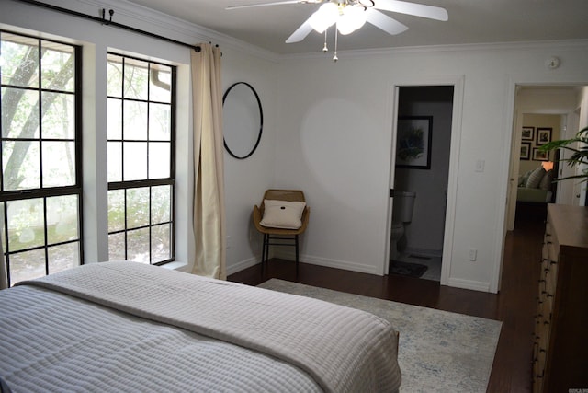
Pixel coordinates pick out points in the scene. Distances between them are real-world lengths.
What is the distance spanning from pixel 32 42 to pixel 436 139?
453 cm

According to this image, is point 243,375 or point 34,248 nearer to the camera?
point 243,375

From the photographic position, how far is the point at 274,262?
17.4 ft

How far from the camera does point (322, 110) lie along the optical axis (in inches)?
201

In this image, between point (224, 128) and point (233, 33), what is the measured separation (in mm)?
877

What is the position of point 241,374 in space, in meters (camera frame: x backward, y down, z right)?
(-1.43, 0.55, -0.16)

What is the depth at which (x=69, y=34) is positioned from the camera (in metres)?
2.97

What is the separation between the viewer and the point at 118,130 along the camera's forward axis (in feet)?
11.7

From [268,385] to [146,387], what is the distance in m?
0.36

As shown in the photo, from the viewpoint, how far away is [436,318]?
146 inches

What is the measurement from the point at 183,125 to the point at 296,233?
156 cm

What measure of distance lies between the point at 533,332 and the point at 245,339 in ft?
9.00

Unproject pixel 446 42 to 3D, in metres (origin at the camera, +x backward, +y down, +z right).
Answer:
(-4.30, -1.43, 1.42)

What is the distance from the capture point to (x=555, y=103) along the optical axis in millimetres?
7297

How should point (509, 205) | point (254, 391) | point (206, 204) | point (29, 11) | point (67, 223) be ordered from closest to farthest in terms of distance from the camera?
point (254, 391)
point (29, 11)
point (67, 223)
point (206, 204)
point (509, 205)

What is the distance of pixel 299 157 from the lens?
208 inches

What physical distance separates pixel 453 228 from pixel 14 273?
375cm

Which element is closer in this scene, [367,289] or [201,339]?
[201,339]

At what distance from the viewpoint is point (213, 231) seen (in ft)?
13.6

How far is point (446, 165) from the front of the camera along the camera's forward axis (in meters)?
5.83

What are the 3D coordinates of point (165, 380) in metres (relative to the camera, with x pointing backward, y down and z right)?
(-1.40, 0.56, -0.39)

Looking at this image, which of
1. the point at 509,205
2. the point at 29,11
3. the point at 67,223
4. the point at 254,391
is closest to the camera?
the point at 254,391

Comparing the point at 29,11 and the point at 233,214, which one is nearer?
the point at 29,11
